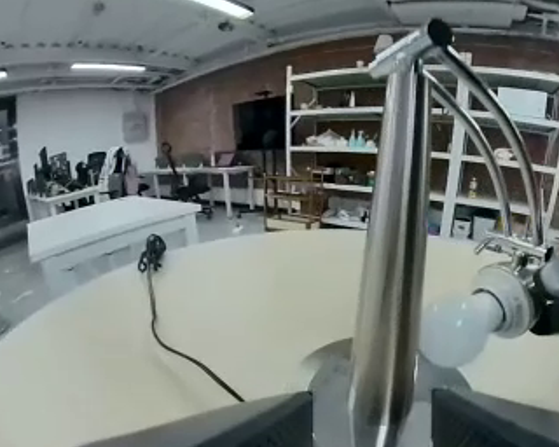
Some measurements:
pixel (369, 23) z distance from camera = 9.9 ft
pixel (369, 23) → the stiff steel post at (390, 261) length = 13.4 ft
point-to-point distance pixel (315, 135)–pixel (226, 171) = 4.8 ft
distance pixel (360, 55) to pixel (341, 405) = 13.3 ft
